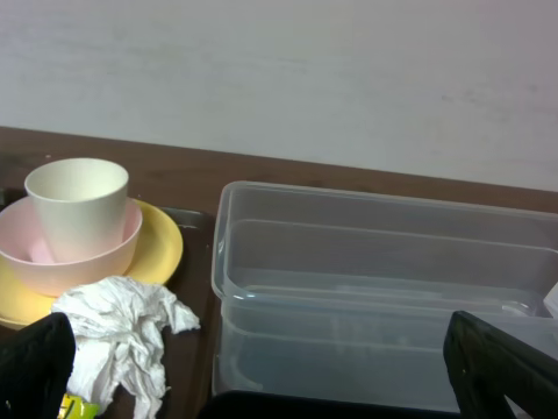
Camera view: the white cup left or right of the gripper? Left for the white cup.
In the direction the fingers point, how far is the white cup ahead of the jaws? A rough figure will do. Roughly 222 millimetres.
